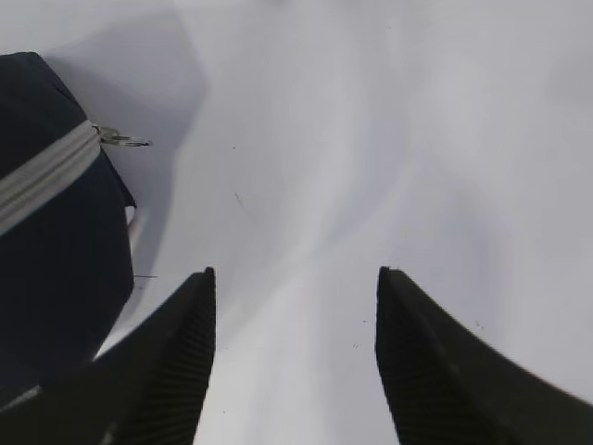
deeper of point (x=463, y=413) and point (x=315, y=430): Point (x=315, y=430)
point (x=572, y=407) depth: 6 cm
point (x=531, y=134) depth (from camera): 35 cm
point (x=479, y=254) camera range: 35 cm
